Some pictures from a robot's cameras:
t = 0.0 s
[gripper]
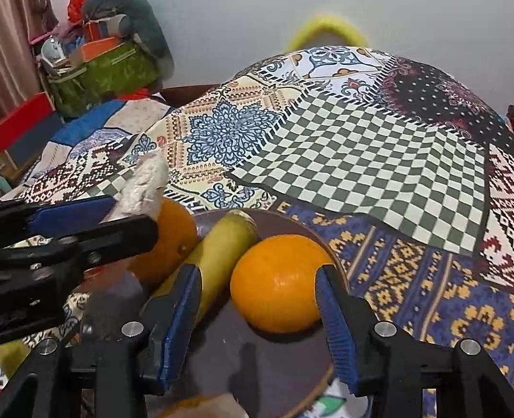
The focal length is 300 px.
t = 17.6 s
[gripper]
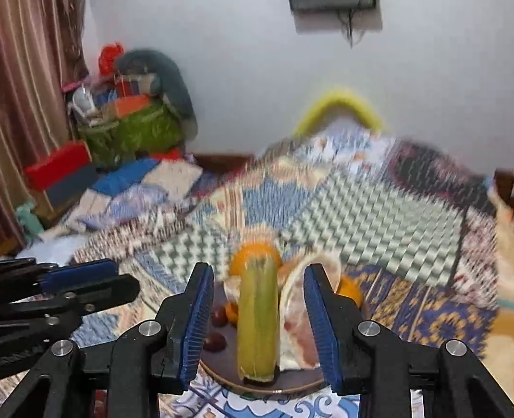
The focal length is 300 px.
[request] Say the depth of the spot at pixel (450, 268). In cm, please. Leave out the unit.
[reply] 33.2
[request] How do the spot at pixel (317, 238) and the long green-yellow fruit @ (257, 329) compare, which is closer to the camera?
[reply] long green-yellow fruit @ (257, 329)
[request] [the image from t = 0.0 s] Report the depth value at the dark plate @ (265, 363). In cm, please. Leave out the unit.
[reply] 16.2
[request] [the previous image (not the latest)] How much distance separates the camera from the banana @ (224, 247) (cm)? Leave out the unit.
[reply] 20.0
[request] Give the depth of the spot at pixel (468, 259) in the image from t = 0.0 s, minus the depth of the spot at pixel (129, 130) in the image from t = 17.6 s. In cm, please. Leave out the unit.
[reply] -127.1
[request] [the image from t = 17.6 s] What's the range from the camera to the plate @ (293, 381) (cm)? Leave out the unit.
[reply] 23.4
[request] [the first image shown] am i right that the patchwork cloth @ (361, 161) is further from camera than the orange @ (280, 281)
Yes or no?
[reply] yes
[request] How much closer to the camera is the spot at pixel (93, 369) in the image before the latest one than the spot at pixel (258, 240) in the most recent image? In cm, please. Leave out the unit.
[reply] 39.4
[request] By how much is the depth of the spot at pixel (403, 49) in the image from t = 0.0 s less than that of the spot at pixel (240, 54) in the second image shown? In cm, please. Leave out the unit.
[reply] 39.9
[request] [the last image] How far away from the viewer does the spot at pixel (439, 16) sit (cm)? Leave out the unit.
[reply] 90.0
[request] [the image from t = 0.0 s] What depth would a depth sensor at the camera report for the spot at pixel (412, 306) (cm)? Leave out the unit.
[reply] 17.1
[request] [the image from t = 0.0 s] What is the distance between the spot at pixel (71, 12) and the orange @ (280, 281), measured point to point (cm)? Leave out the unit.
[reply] 215.1
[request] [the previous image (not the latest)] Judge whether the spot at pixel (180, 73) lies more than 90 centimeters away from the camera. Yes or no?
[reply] yes
